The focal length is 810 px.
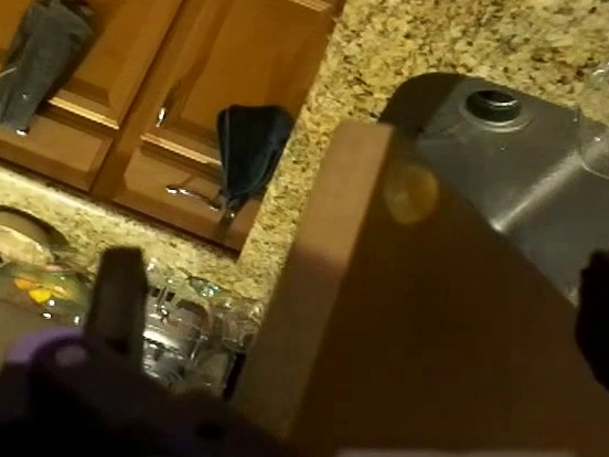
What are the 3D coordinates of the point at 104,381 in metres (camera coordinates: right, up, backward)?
(-0.027, -0.021, -0.108)

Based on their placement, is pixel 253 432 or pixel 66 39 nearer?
pixel 253 432

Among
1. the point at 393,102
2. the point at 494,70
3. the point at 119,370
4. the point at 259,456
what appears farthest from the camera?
the point at 393,102

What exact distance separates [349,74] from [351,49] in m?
0.049

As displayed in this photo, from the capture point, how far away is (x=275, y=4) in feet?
6.843

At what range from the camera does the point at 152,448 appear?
0.088 metres

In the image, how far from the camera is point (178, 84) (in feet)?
6.356

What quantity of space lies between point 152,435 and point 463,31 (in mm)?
837

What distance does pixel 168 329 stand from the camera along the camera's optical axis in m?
1.987

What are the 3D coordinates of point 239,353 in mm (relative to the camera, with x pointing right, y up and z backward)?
(-172, -328, -2115)

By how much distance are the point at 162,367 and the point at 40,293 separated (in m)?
0.425

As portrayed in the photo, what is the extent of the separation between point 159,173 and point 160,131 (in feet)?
0.365

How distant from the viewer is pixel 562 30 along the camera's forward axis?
830 mm

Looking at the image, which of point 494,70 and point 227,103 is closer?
point 494,70

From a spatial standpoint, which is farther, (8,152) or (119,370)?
(8,152)

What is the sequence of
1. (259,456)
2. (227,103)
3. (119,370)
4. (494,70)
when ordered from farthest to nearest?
1. (227,103)
2. (494,70)
3. (119,370)
4. (259,456)

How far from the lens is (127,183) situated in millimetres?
1810

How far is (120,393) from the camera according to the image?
10.4cm

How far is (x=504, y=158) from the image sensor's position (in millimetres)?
1504

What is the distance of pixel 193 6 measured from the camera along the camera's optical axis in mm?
2055

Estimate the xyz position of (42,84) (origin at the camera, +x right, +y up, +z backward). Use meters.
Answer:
(-0.621, 0.342, -1.858)

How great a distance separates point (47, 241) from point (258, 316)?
0.568m

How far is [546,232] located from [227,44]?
3.069 ft
